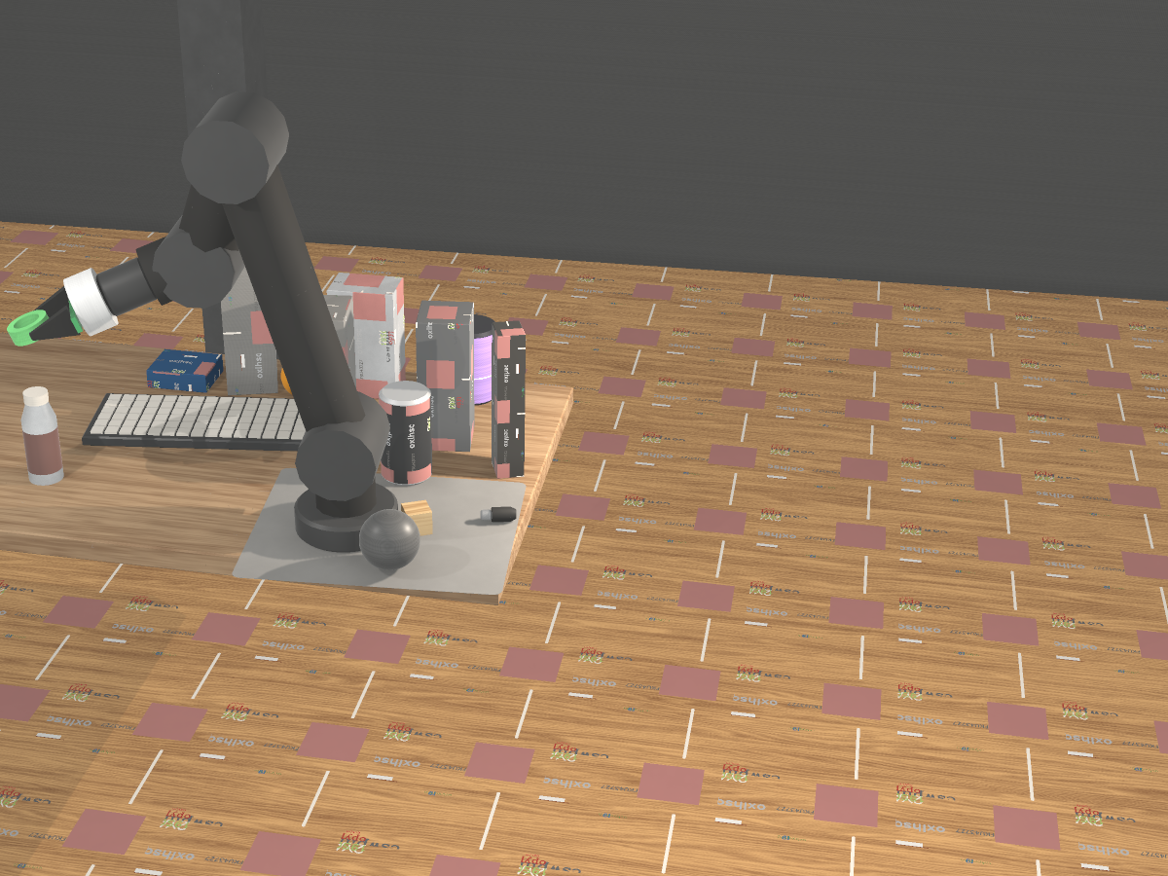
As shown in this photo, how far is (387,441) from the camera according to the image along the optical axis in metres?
2.293

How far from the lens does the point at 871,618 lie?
3622mm

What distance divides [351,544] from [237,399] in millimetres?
417

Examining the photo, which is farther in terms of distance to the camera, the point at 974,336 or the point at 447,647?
the point at 974,336

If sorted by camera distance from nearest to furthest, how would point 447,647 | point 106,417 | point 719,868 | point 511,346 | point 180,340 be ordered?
point 511,346, point 106,417, point 719,868, point 447,647, point 180,340

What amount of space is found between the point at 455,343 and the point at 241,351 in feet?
1.161

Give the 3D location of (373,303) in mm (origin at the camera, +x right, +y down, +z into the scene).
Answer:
(-288, -184, 2466)

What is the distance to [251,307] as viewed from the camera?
247.5cm

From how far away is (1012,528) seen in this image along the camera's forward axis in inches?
155.54

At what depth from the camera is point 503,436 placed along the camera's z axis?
7.594 ft

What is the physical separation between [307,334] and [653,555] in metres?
1.842

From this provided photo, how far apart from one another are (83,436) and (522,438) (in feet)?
1.923

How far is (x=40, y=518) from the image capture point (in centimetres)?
222.7

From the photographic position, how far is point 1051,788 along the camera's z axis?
3162 millimetres

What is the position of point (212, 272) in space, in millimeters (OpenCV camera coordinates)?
(-432, -193, 2101)

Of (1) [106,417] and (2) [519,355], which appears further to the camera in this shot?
(1) [106,417]

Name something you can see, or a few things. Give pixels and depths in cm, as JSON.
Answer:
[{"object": "box", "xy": [185, 371], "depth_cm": 253.5}, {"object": "plug", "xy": [498, 514], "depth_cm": 223.4}]

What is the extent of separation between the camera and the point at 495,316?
4868 millimetres
